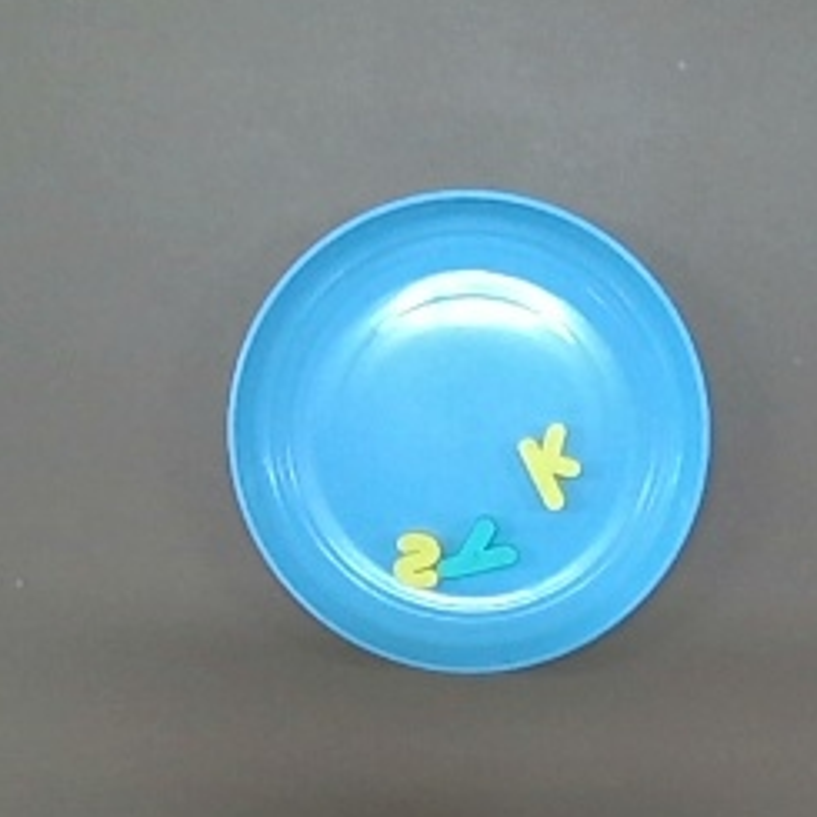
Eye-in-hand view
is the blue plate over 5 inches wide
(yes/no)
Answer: yes
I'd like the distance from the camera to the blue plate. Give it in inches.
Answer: I'd estimate 21.6 inches.
